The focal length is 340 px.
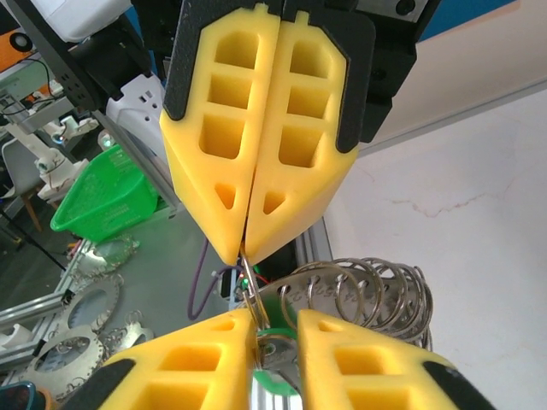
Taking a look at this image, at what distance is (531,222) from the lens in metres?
0.417

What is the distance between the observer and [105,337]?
57.5cm

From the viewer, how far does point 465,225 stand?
452 mm

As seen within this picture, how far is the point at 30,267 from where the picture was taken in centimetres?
282.6

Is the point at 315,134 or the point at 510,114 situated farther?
the point at 510,114

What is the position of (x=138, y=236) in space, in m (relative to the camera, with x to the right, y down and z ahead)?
(-0.311, 0.073, 0.784)

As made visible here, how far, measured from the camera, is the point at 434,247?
44.8 cm

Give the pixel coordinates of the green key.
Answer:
(275, 383)

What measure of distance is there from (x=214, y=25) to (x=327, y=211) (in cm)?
51.3

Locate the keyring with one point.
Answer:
[367,291]

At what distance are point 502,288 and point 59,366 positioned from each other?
67.9 centimetres

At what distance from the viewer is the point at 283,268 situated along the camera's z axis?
1.640 feet

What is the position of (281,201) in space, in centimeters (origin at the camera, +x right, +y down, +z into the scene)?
(0.2, -0.1, 8.5)

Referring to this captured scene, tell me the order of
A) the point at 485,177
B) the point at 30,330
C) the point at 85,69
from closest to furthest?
the point at 85,69, the point at 485,177, the point at 30,330

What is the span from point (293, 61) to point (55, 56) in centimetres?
34.4

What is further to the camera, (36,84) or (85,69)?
(36,84)

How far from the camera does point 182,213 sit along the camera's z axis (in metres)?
0.777

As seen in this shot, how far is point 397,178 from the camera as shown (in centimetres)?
57.5

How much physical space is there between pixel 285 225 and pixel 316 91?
0.117 feet
